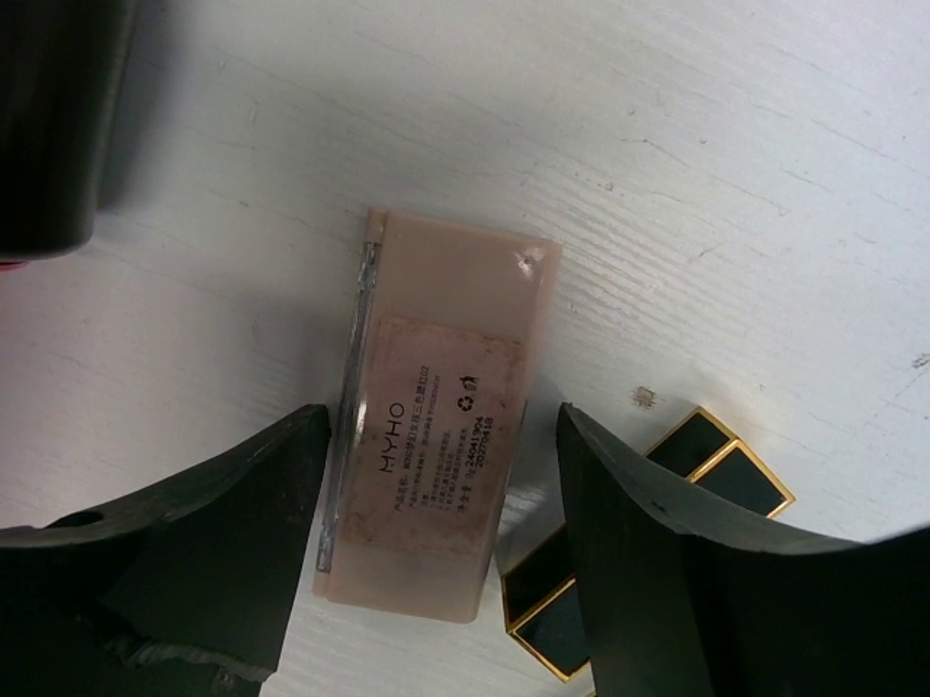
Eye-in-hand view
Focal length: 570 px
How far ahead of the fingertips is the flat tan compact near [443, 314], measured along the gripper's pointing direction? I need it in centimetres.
About 1.0 centimetres, forward only.

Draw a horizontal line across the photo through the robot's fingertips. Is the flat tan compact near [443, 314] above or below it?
In the photo, the flat tan compact near [443, 314] is above the robot's fingertips.

